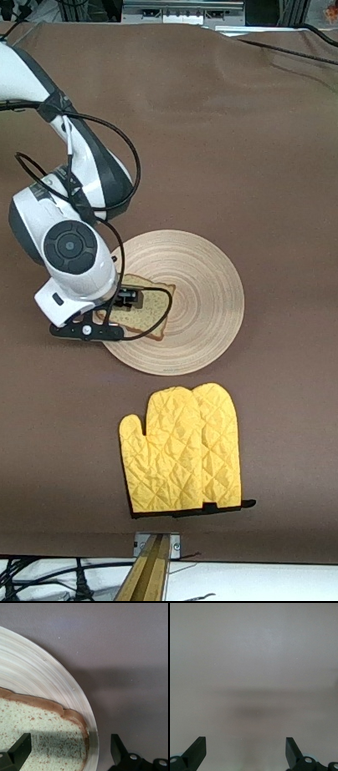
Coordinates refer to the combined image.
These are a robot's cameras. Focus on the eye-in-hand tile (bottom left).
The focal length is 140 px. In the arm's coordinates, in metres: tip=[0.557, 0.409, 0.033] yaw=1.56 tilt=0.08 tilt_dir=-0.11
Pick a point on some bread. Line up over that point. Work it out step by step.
Bread: pixel (27, 726)
Spot straight below the gripper: (72, 736)
Gap right in the picture ~ -0.050 m
Gap up in the picture ~ 0.018 m
Picture right, in the arm's axes = (cos(yaw), sin(yaw)) = (cos(1.56), sin(1.56)) = (0.011, 1.000)
Picture up, in the arm's axes = (-sin(yaw), cos(yaw)) = (-1.000, 0.011)
Move = gap right * picture right + gap up * picture up = -0.050 * (0.011, 1.000) + 0.018 * (-1.000, 0.011) = (-0.019, -0.050) m
Target = tip + move = (0.557, 0.409) + (-0.019, -0.050) = (0.538, 0.359) m
Distance to move = sqrt((-0.019)**2 + (-0.050)**2) = 0.053 m
Already lined up (within 0.02 m)? 0.053 >= 0.02, so no
